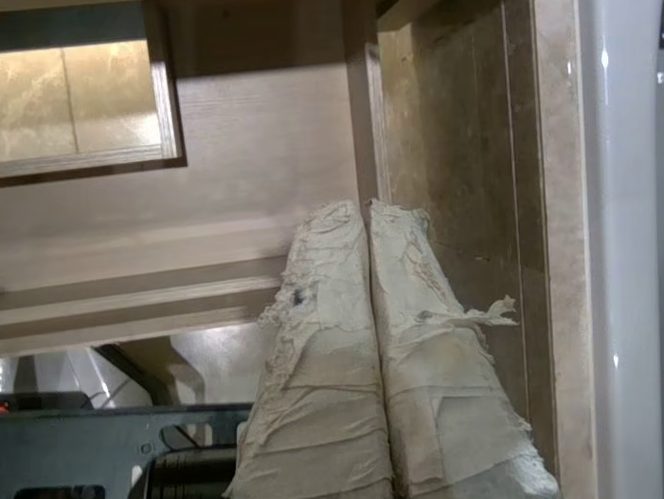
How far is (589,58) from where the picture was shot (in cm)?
61.5

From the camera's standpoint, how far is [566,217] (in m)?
0.638

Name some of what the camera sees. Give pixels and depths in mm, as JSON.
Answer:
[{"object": "white tub wall", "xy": [625, 247], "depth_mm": 635}]

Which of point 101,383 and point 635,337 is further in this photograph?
point 101,383

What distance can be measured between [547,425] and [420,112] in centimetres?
51.0

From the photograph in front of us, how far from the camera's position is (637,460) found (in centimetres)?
66.8

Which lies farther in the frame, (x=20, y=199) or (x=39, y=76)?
(x=39, y=76)

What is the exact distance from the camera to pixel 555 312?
65.3 cm

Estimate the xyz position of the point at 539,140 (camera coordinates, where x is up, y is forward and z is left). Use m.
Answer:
(0.110, 0.631, -0.210)

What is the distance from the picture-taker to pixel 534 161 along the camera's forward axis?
2.114 ft

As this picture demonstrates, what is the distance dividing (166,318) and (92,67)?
578 millimetres

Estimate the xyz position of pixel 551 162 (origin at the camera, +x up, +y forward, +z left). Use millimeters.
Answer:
(88, 631, -223)

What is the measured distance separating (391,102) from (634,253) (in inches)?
23.12

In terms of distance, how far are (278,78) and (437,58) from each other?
22.6 cm

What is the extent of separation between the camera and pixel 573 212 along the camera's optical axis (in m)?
0.638

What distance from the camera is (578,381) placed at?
66.2 centimetres

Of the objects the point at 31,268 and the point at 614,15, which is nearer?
the point at 614,15

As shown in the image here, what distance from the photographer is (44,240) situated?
0.854 metres
